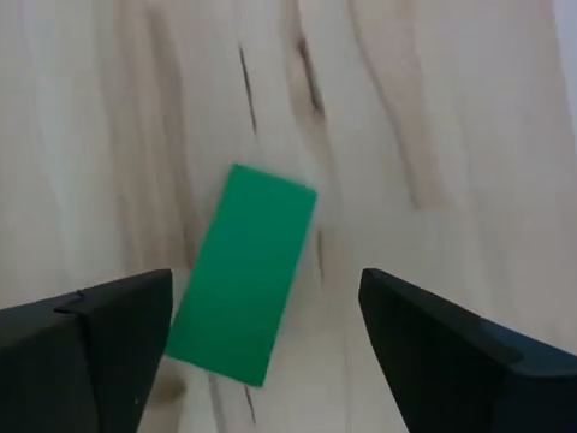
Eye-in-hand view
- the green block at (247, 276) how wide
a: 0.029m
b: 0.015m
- a
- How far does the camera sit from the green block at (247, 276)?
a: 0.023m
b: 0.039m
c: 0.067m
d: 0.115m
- d
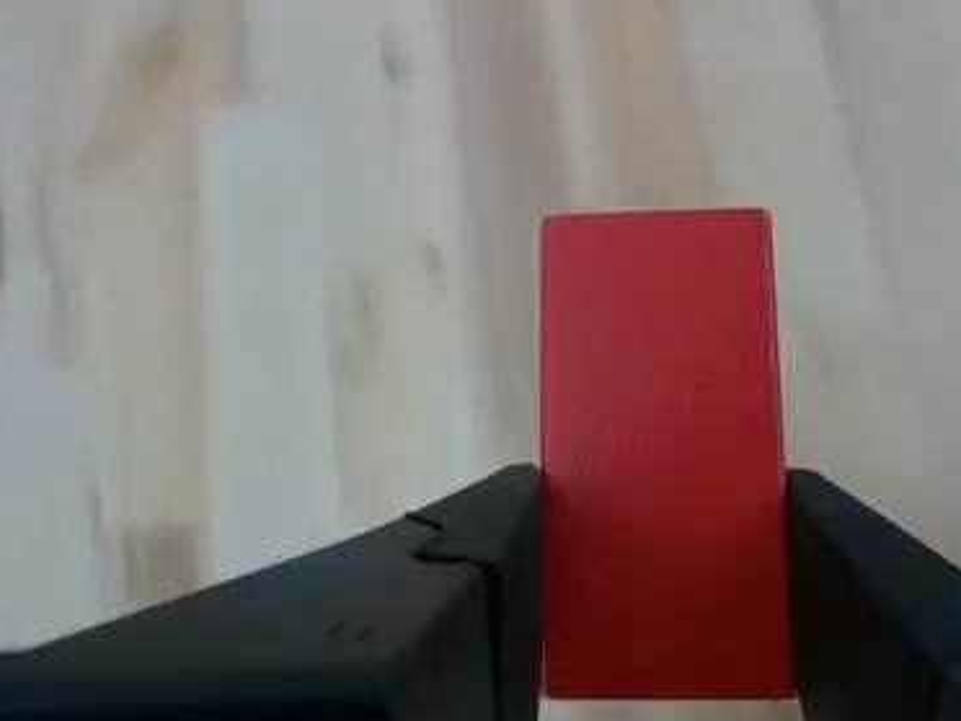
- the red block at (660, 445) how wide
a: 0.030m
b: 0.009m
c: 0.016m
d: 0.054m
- a
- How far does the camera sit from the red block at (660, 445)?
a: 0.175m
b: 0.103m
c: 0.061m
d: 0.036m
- b
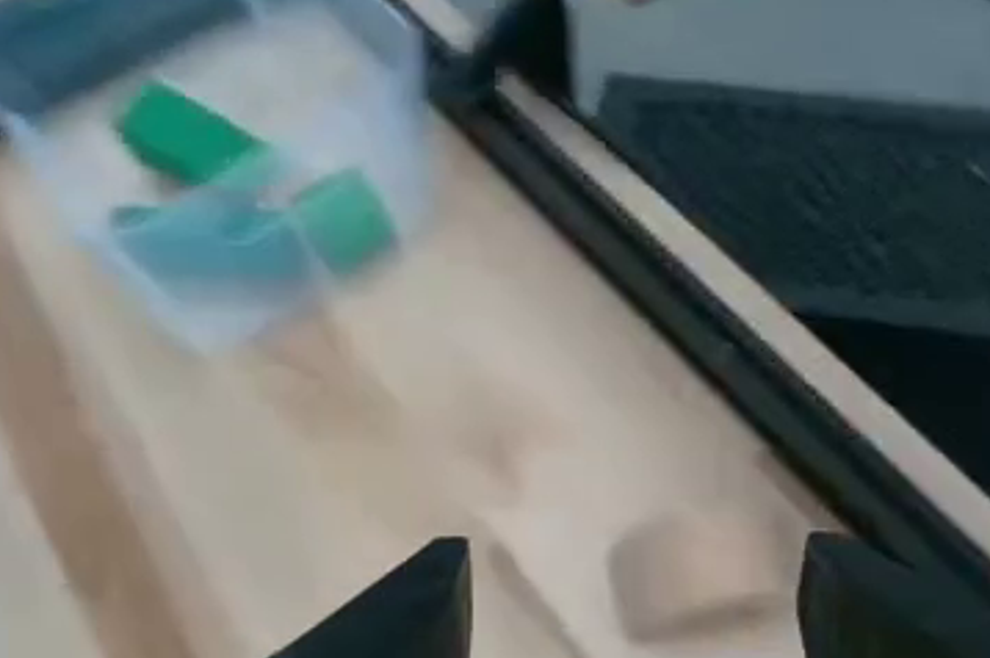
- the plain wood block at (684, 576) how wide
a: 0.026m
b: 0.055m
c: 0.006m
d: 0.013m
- b
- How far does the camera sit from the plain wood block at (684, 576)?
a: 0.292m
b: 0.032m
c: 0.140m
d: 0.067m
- a
